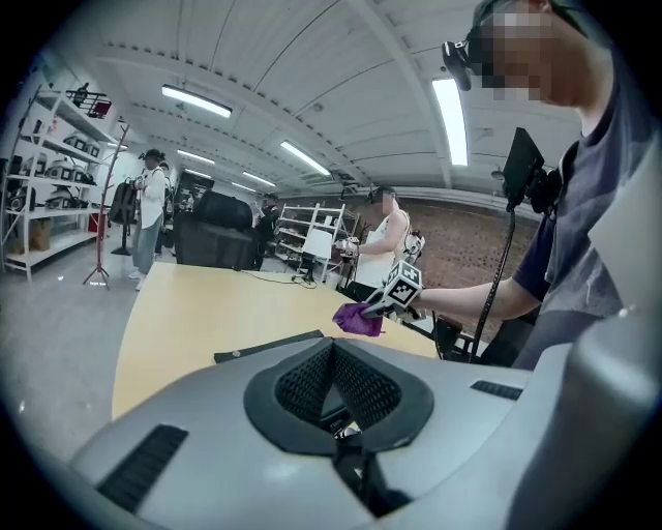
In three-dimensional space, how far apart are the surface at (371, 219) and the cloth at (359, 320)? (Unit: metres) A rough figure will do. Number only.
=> 3.6
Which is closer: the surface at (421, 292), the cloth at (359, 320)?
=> surface at (421, 292)
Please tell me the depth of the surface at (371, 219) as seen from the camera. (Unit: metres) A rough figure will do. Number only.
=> 3.7
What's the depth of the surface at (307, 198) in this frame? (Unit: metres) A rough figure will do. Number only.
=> 4.9
